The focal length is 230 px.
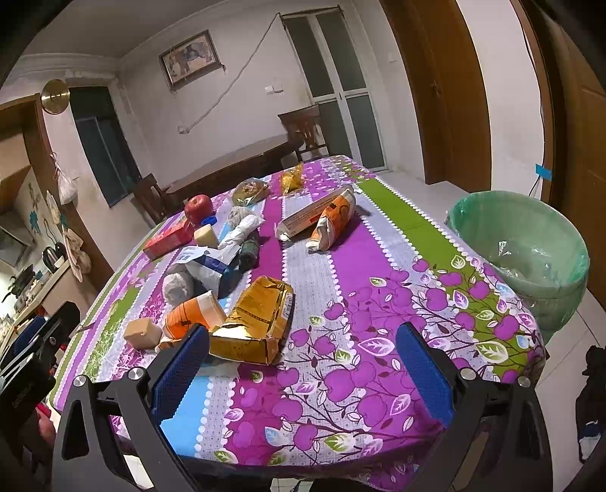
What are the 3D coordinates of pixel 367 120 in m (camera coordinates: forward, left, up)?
(2.264, -0.733, 1.588)

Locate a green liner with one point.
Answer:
(523, 242)

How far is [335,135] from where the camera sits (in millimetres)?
2357

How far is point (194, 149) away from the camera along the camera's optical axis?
2.17 metres

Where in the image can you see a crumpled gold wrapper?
[254, 320]

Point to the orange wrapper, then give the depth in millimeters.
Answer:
(193, 314), 213 millimeters

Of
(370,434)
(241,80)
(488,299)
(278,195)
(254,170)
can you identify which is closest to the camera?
(370,434)

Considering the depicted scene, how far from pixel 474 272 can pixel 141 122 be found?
3.07 meters

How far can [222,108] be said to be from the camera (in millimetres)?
1972

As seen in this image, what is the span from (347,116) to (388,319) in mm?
2661

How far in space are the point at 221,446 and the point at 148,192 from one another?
2.40m

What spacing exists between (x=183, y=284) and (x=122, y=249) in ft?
5.92

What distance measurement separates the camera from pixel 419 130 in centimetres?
175.7

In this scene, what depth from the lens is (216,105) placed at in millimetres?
1938

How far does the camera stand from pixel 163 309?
0.30 meters

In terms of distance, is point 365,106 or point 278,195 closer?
point 278,195

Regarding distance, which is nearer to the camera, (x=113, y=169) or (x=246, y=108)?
(x=113, y=169)

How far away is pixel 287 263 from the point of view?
30.1cm

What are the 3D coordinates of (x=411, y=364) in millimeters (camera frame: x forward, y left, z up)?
(89, -49, -48)

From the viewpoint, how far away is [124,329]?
0.29m
